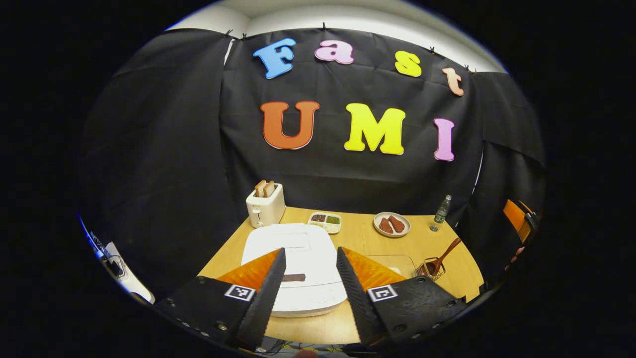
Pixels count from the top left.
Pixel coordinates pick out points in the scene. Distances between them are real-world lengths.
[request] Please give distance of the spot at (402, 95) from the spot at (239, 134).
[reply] 95.1 centimeters
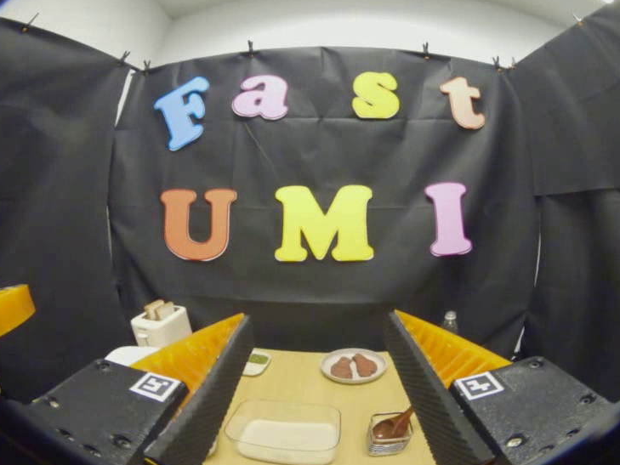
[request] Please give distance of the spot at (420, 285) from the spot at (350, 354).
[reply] 38.3 centimeters
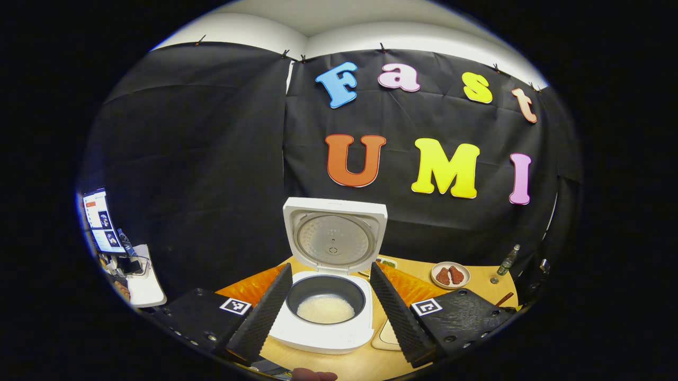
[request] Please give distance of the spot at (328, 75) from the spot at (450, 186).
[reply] 95.3 centimeters
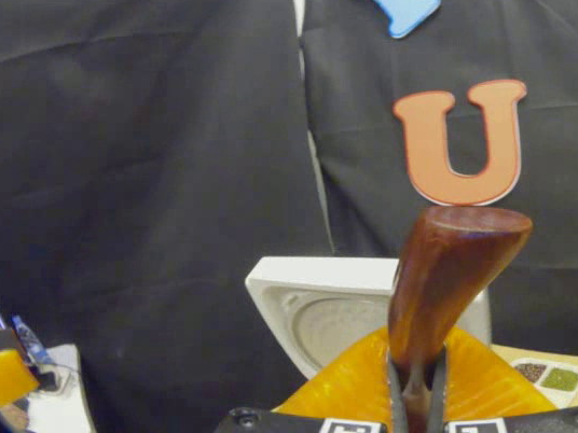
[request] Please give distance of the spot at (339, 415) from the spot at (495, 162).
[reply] 71.5 centimeters
